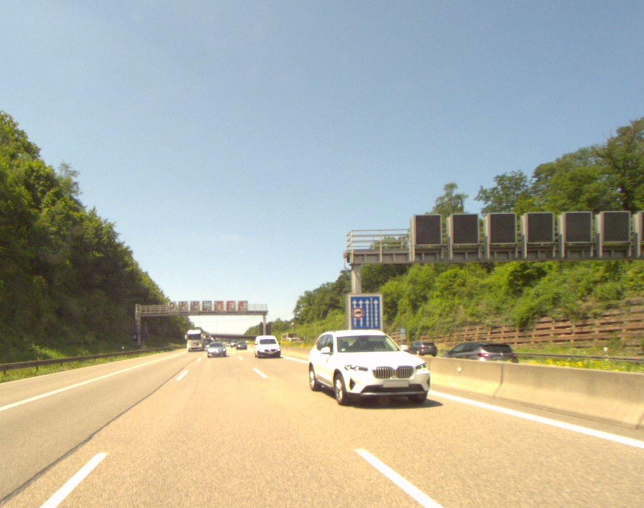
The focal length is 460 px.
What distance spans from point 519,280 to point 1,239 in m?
52.9

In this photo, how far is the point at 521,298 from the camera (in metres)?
52.0

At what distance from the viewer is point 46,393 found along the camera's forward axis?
526 inches

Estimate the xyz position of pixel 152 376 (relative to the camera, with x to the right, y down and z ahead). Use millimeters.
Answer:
(-7993, 5590, 19937)

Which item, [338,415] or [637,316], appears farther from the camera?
[637,316]

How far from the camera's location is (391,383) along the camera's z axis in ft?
36.5

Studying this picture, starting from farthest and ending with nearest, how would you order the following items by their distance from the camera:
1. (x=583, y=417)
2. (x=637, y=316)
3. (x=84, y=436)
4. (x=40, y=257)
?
1. (x=40, y=257)
2. (x=637, y=316)
3. (x=583, y=417)
4. (x=84, y=436)

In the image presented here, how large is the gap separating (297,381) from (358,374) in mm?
5826

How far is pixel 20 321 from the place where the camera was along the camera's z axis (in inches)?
1380

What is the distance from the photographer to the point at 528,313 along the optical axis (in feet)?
160

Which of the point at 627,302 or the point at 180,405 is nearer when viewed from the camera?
the point at 180,405

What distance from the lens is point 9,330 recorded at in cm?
3202

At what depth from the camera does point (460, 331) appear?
199ft

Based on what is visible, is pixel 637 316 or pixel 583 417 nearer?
pixel 583 417

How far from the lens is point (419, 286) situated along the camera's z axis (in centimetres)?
7438

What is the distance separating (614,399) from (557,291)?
41059 millimetres

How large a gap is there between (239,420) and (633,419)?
6336 millimetres

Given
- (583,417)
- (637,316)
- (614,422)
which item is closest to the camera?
(614,422)

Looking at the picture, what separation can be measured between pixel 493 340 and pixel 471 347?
448 centimetres

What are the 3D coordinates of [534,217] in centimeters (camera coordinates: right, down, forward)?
(1022, -149, 2734)

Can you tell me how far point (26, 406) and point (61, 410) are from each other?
1.56m

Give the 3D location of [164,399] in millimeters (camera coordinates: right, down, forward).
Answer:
(-4436, 4004, 11852)

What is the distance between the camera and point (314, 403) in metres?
11.0
